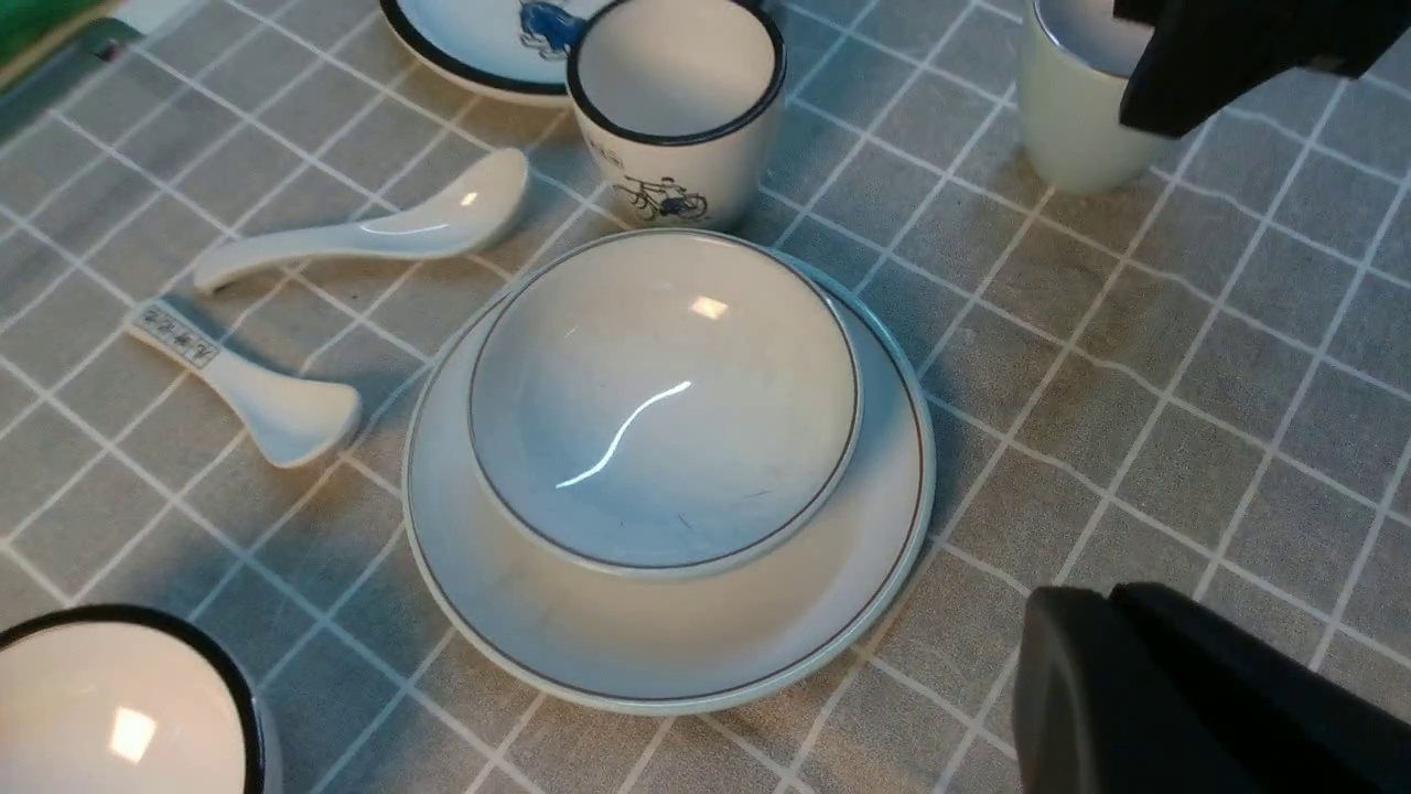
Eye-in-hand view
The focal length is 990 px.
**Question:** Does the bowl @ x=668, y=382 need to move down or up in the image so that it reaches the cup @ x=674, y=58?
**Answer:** Up

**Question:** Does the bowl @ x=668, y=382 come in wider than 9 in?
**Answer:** Nope

